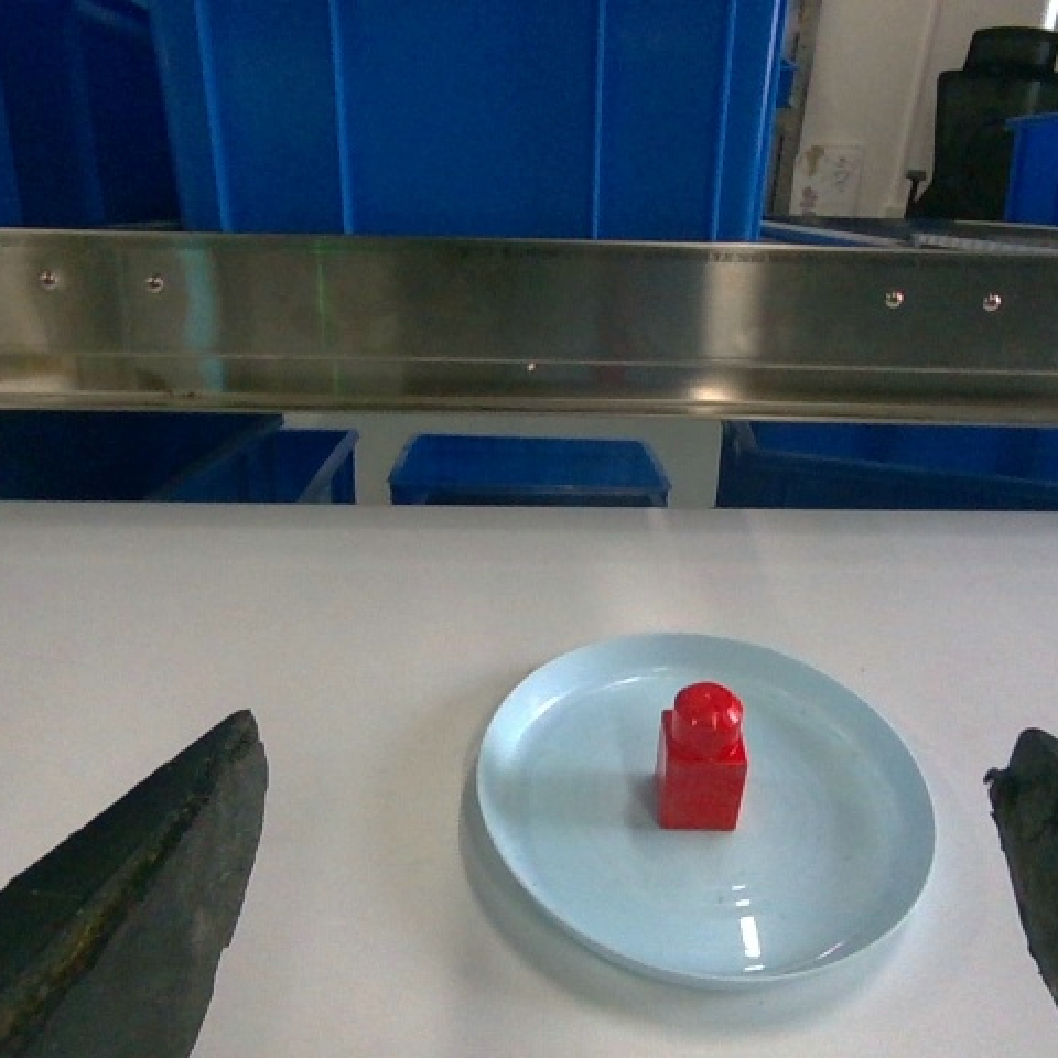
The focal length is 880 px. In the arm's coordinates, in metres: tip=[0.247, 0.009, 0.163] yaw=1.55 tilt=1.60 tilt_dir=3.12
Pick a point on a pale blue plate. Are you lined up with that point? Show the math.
Pale blue plate: pixel (560, 849)
Spot straight below the gripper: below the image
Offset right in the image ≈ -0.002 m
Offset up in the image ≈ 0.167 m
Image right, in the arm's axes = (cos(yaw), sin(yaw)) = (cos(1.55), sin(1.55)) = (0.021, 1.000)
Image up, in the arm's axes = (-sin(yaw), cos(yaw)) = (-1.000, 0.021)
Move = offset right · image right + offset up · image up = -0.002 · (0.021, 1.000) + 0.167 · (-1.000, 0.021) = (-0.167, 0.002) m
New position = tip + move = (0.247, 0.009) + (-0.167, 0.002) = (0.080, 0.011) m
Length of the move = √((-0.167)² + 0.002²) = 0.167 m
Lined up (within 0.02 m)? 0.167 ≥ 0.02, so no
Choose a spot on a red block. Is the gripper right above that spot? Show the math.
Red block: pixel (699, 759)
Spot straight below the gripper: below the image
Offset right in the image ≈ 0.049 m
Offset up in the image ≈ 0.179 m
Image right, in the arm's axes = (cos(yaw), sin(yaw)) = (cos(1.55), sin(1.55)) = (0.021, 1.000)
Image up, in the arm's axes = (-sin(yaw), cos(yaw)) = (-1.000, 0.021)
Move = offset right · image right + offset up · image up = 0.049 · (0.021, 1.000) + 0.179 · (-1.000, 0.021) = (-0.178, 0.053) m
New position = tip + move = (0.247, 0.009) + (-0.178, 0.053) = (0.069, 0.062) m
Length of the move = √((-0.178)² + 0.053²) = 0.186 m
Lined up (within 0.02 m)? 0.186 ≥ 0.02, so no
